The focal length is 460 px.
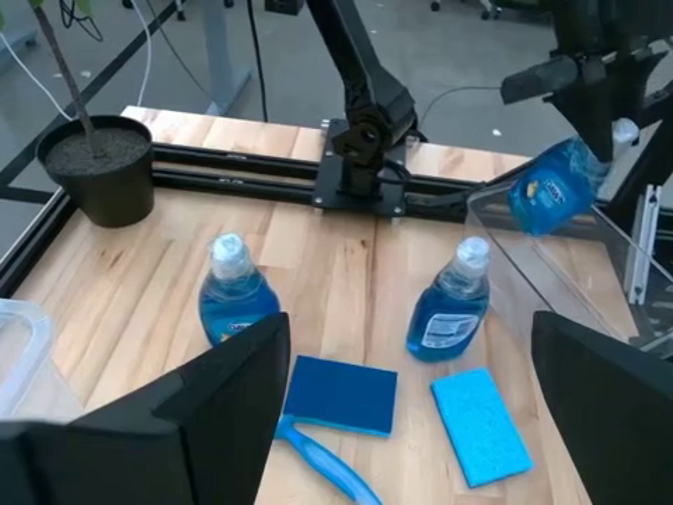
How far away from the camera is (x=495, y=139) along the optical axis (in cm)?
234.1

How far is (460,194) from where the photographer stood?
0.636m

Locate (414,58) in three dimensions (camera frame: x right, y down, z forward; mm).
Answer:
(507, -1259, 2914)

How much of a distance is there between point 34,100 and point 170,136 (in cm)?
206.1

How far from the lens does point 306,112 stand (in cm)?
237.3

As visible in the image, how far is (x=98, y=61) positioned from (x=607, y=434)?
119.23 inches

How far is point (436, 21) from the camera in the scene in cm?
332.6

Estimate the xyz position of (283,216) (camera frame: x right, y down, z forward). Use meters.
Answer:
(-0.070, -0.048, 0.624)

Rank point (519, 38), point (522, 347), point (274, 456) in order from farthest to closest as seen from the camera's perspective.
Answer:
point (519, 38), point (522, 347), point (274, 456)

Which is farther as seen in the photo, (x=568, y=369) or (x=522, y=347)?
(x=522, y=347)

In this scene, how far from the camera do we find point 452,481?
1.322 ft

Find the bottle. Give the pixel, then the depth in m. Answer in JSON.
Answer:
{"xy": [555, 184], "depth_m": 0.439}

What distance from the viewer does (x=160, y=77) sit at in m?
2.497

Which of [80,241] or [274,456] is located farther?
[80,241]

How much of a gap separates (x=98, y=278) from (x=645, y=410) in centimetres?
57.3

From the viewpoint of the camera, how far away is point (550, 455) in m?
0.421

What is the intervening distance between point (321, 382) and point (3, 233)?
5.691 feet

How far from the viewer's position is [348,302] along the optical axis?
0.534 m
